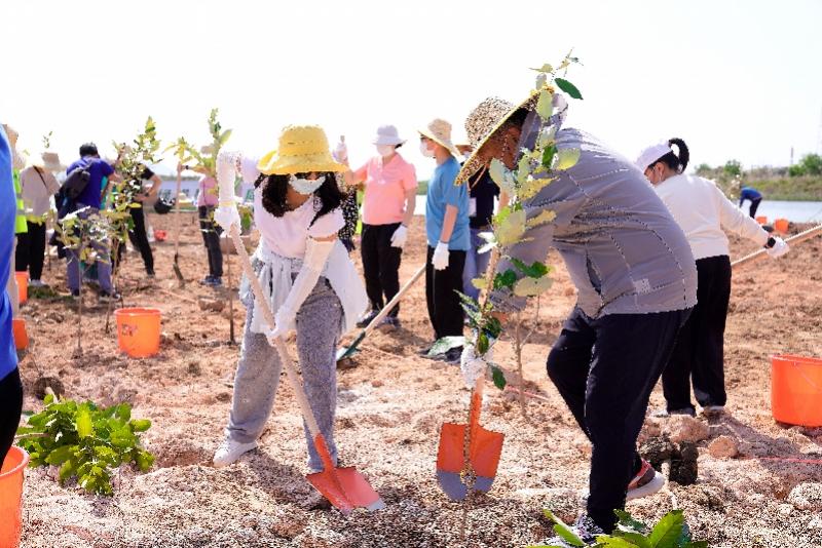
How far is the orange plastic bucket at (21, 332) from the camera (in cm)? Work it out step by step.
Edge pixels: (18, 317), (22, 350)
Real size ≈ 23.7 cm
Size in the image = √((22 − 18)² + (350 − 317)²) = 33 px
Focal length ≈ 790 px
Depth = focal length × real size / size in the image = 790 × 23.7 / 33 = 567.4 cm
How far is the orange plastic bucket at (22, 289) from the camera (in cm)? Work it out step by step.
Edge pixels: (21, 271), (23, 303)
Real size ≈ 29.6 cm
Size in the image = √((23 − 21)² + (303 − 271)²) = 32 px
Depth = focal length × real size / size in the image = 790 × 29.6 / 32 = 730.8 cm
